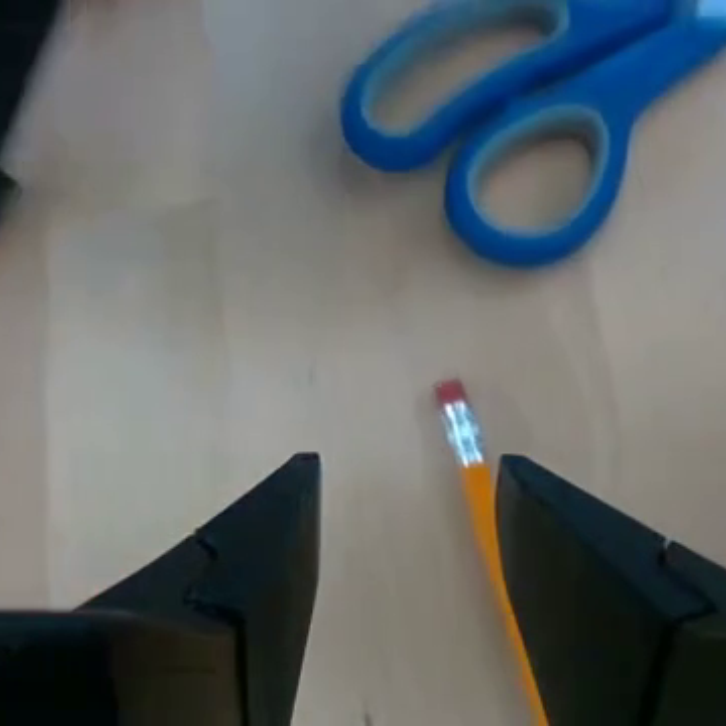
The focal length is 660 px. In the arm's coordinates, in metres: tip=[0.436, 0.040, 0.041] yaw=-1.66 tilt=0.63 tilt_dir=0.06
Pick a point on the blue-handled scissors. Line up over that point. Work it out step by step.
Blue-handled scissors: at (567, 111)
Where the gripper would land: (415, 504)
Offset right in the image ≈ 0.041 m
Offset up in the image ≈ 0.096 m
Image right, in the arm's axes = (cos(yaw), sin(yaw)) = (cos(-1.66), sin(-1.66)) = (-0.089, -0.996)
Image up, in the arm's axes = (-sin(yaw), cos(yaw)) = (0.996, -0.089)
Move = offset right · image right + offset up · image up = 0.041 · (-0.089, -0.996) + 0.096 · (0.996, -0.089) = (0.092, -0.049) m
Target = tip + move = (0.436, 0.040) + (0.092, -0.049) = (0.528, -0.009) m
Length of the move = √(0.092² + (-0.049)²) = 0.104 m
Lined up already (within 0.02 m)? 0.104 ≥ 0.02, so no
